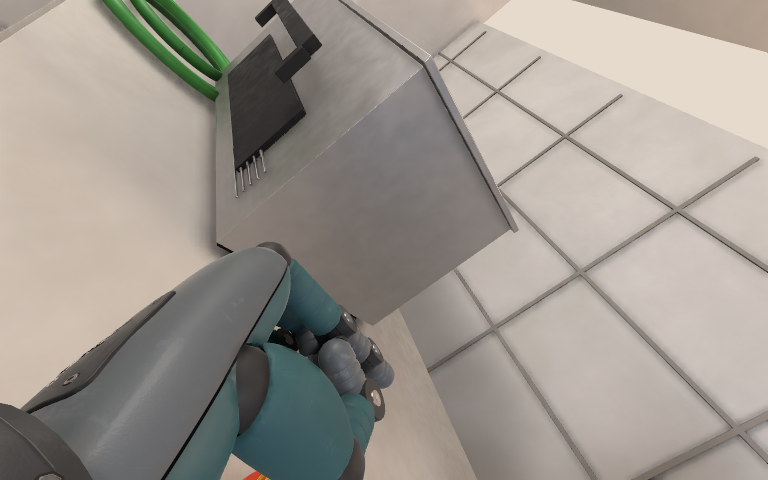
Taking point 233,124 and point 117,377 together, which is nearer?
point 117,377

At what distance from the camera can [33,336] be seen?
1.078 feet

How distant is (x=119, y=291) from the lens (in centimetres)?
43.1

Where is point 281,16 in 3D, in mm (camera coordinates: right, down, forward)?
(-237, -517, 803)

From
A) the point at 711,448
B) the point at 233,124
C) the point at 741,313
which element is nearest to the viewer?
the point at 233,124

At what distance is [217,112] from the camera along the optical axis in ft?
3.187

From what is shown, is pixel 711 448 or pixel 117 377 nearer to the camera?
pixel 117 377

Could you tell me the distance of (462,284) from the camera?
1606mm

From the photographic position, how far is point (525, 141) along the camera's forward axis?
1805mm

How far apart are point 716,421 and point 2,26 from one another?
11.194ft

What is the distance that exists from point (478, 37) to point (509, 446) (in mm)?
2490

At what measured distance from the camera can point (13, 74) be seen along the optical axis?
1.661ft

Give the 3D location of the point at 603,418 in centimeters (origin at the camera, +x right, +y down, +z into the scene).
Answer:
(70.4, 57.3, 111.3)

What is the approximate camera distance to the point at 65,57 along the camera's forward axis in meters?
0.631

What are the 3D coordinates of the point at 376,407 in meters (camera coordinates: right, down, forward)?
(-0.003, 0.069, 0.143)

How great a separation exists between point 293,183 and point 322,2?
656 mm

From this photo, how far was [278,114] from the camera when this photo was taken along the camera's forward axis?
69.6 centimetres

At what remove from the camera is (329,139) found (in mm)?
566

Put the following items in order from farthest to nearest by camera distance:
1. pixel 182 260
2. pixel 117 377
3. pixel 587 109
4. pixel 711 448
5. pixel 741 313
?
1. pixel 587 109
2. pixel 741 313
3. pixel 711 448
4. pixel 182 260
5. pixel 117 377

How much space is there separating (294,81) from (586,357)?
1.267m

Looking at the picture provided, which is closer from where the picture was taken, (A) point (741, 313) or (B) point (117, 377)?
(B) point (117, 377)

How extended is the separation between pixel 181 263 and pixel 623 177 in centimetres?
162.2

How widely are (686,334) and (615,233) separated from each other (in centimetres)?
41.8
